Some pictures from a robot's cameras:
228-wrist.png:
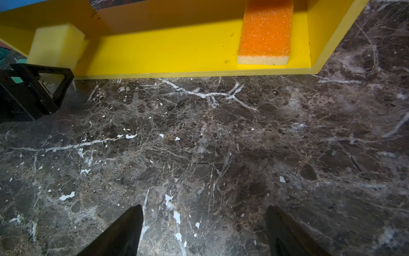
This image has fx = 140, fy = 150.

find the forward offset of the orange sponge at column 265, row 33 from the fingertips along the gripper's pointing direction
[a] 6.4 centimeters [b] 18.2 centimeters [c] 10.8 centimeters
b
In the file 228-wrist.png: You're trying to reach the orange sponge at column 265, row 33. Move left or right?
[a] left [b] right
b
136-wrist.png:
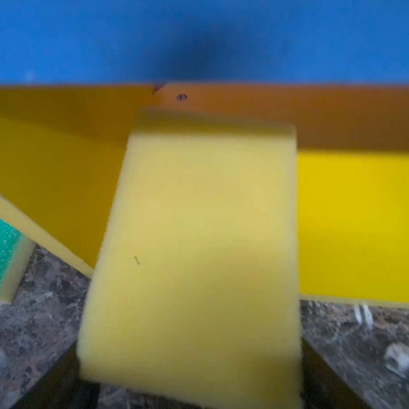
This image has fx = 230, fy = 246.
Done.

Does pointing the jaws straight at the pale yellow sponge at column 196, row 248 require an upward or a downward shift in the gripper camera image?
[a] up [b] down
a
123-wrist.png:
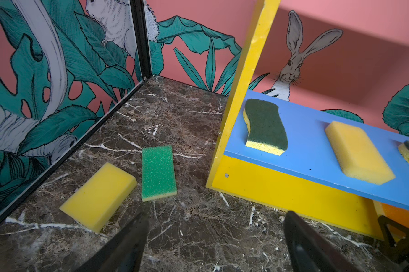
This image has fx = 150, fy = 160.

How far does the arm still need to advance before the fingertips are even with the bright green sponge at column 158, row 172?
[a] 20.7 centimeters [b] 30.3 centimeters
a
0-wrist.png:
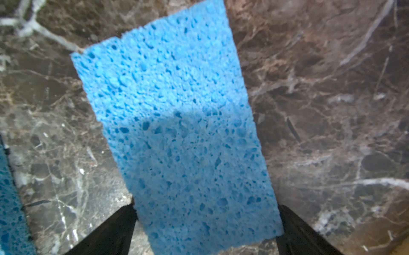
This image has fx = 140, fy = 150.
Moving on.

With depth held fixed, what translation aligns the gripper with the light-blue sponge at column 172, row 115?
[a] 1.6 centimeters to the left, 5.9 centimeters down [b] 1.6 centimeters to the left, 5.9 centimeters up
b
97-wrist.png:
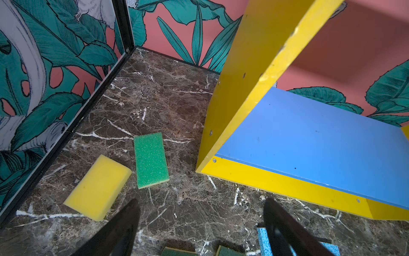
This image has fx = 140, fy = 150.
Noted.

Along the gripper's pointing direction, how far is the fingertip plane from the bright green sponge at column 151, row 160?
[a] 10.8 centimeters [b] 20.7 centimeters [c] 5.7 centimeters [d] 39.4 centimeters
b
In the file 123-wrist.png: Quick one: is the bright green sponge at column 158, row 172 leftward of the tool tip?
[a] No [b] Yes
b
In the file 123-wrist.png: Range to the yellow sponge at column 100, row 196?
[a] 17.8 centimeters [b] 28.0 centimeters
b
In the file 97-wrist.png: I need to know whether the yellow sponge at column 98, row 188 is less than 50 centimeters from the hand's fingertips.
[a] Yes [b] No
a
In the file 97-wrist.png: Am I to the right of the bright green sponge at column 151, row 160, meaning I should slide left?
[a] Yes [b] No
a
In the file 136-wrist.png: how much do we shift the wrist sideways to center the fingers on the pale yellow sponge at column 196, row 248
0.4 centimeters to the right.
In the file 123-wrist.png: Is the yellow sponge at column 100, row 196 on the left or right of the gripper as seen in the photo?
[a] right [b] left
b
